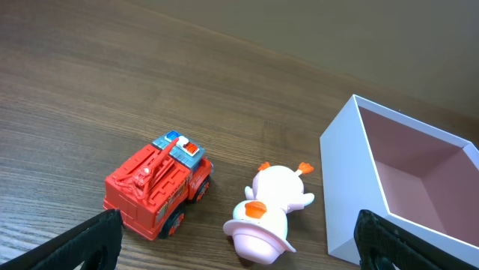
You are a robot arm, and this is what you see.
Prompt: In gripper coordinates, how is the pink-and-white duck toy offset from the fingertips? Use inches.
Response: Right 0.6 in, down 3.3 in and forward 3.0 in.

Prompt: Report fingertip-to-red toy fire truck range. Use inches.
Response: 4.1 in.

